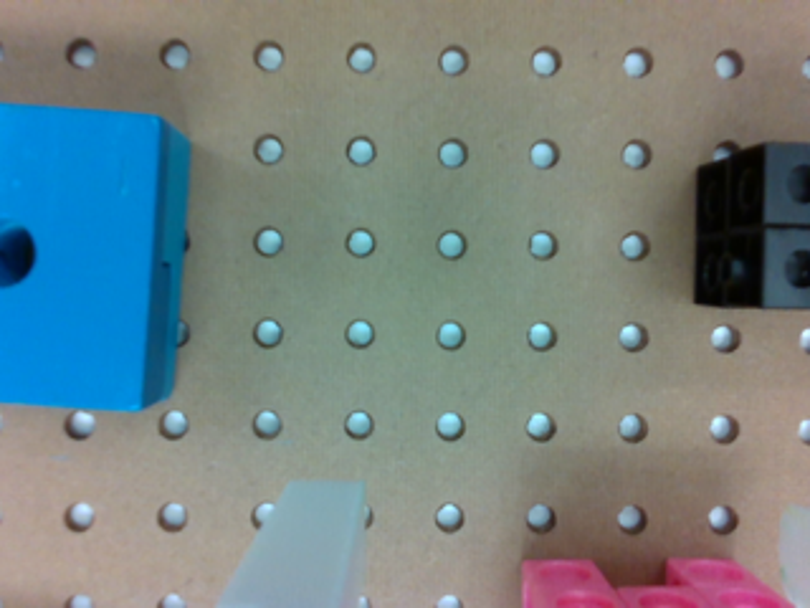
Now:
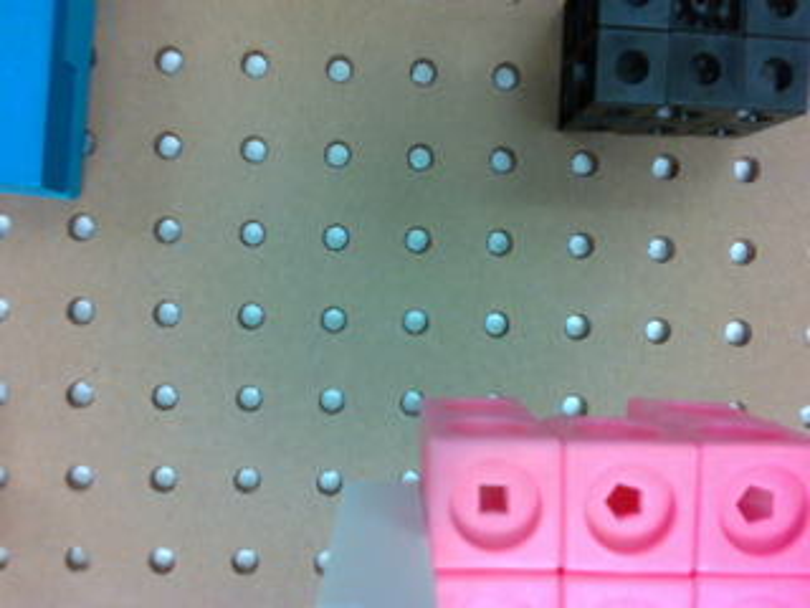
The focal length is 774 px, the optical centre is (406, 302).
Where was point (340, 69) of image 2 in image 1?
[451, 243]
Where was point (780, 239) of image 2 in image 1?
out of view
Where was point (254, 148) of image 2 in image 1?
[359, 331]
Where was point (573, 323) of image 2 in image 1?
[717, 515]
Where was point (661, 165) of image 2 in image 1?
[808, 338]
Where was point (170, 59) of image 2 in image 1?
[269, 240]
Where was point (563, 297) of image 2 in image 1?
[706, 487]
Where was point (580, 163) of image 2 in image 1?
[720, 338]
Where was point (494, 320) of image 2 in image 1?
[628, 514]
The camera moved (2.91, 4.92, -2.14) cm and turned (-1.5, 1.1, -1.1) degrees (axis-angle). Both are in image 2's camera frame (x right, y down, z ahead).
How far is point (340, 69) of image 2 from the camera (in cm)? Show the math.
Same point in image 1: (451, 243)
Lens distortion: small
With the camera's turn undone = (451, 243) rotated by (1.5, -1.1, 1.1) degrees = (438, 223)
Parallax in y = 223 - 69 = 154 px
Pixels from centre = 223 - 302 = -79 px
Depth = (focal length × move down - pixels from centre × move ahead) / parallax = (774 × 4.92 - (-79) × (-2.14)) / 154 = (3808.08 - 169.06) / 154 = 3639.02 / 154 = 23.6 cm
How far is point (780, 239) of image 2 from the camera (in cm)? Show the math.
Same point in image 1: out of view, so can't triangulate
Estimated depth ≈ 24.5 cm
